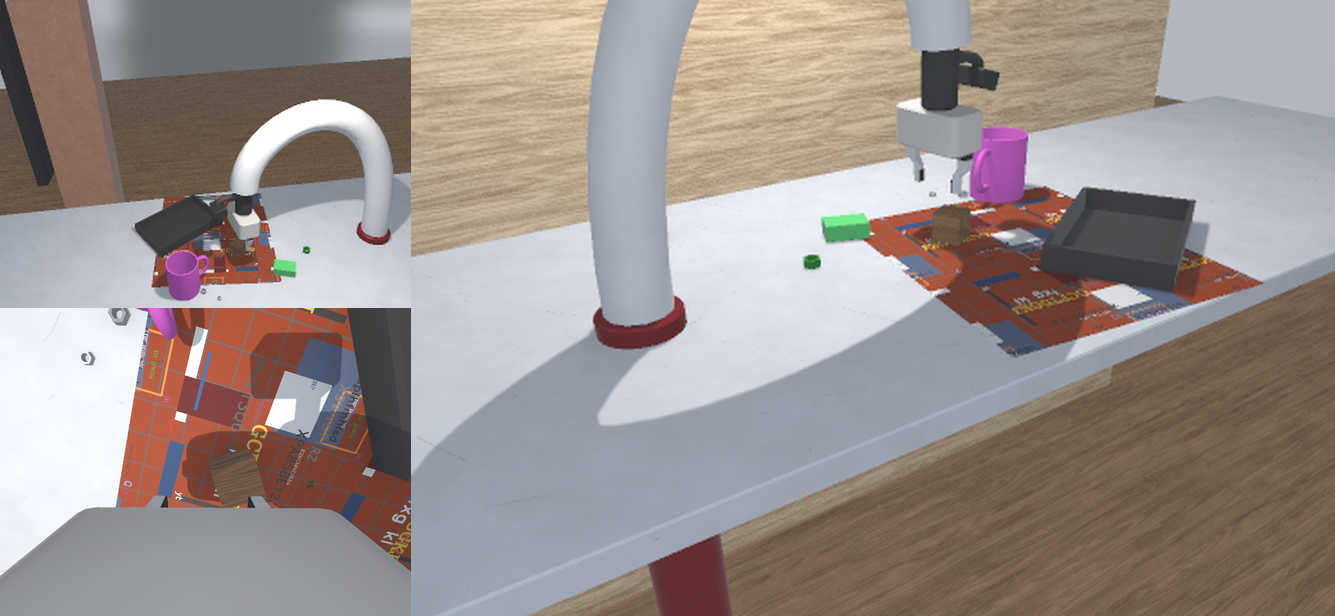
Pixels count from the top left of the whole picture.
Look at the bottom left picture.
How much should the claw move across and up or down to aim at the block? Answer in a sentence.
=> Go 0.023 metres right and 0.007 metres up.
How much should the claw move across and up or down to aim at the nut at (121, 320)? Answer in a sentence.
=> Go 0.070 metres left and 0.129 metres up.
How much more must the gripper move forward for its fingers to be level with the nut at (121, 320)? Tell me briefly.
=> 0.061 metres forward.
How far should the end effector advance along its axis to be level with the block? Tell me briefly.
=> 0.026 metres more.
